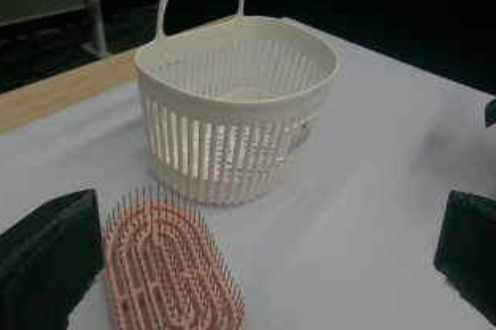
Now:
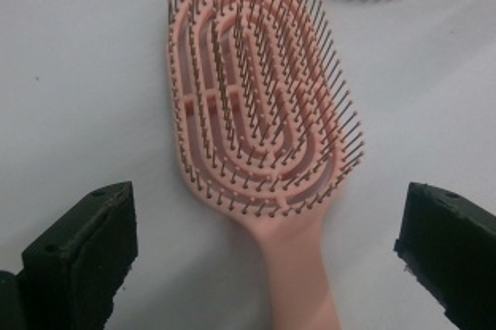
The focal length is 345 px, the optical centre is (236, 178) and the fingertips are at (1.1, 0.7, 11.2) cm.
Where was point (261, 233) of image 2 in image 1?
out of view
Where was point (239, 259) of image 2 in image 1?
out of view
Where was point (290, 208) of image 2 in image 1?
out of view
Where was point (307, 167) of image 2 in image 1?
[213, 329]
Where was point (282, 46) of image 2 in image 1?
[183, 248]
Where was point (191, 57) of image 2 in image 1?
[122, 268]
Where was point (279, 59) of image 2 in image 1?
[183, 257]
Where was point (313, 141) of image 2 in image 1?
[215, 309]
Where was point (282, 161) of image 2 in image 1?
[195, 329]
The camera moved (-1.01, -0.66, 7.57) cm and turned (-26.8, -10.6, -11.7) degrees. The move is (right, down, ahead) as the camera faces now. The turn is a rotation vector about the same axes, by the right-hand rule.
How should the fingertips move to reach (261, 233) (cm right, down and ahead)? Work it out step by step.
In image 1: out of view, so can't triangulate
Depth by eye ≈ 12.1 cm
Right of the camera = (x - centre x) · depth / focal length = (261 - 236) · 12.1 / 345 = 0.9 cm
Down from the camera = (y - centre y) · depth / focal length = (233 - 178) · 12.1 / 345 = 1.9 cm
Offset = (right, down, depth) - fingertips = (0.9, 1.9, 12.1) - (1.1, 0.7, 11.2) = (-0.2, 1.2, 0.9) cm
Between the fingers? maybe
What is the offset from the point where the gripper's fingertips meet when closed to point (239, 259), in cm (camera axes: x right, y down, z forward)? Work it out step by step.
In image 1: out of view, so can't triangulate
Depth by eye ≈ 13.8 cm
Right of the camera = (x - centre x) · depth / focal length = (239 - 236) · 13.8 / 345 = 0.1 cm
Down from the camera = (y - centre y) · depth / focal length = (259 - 178) · 13.8 / 345 = 3.2 cm
Offset = (right, down, depth) - fingertips = (0.1, 3.2, 13.8) - (1.1, 0.7, 11.2) = (-1.0, 2.5, 2.6) cm
Between the fingers? no
